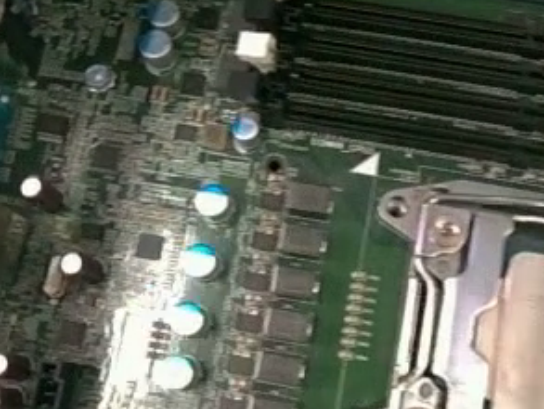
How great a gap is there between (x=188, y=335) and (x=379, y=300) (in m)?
0.046

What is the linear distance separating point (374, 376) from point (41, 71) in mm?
116

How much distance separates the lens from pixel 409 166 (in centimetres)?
18.6

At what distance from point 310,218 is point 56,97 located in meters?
0.074

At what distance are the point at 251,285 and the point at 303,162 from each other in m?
0.034

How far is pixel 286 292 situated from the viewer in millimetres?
175

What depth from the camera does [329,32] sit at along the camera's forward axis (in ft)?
0.634

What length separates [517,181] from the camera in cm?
18.3

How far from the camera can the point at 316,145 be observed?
189mm

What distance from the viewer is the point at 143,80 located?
19.6 cm

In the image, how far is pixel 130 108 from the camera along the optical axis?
0.194 metres

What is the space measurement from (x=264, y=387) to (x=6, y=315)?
0.216 ft

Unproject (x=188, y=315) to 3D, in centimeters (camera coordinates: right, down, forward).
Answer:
(-1.9, 2.6, 17.2)

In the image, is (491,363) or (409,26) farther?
(409,26)

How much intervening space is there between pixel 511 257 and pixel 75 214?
0.108 meters

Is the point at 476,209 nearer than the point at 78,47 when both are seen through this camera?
Yes

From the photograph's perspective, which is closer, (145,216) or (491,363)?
(491,363)

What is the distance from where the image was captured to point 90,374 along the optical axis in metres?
0.179

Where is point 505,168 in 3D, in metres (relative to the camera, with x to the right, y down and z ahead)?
(0.059, -0.009, 0.183)

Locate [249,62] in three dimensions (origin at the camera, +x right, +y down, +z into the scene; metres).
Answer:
(-0.005, -0.035, 0.181)

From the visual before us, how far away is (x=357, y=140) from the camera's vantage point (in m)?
0.188
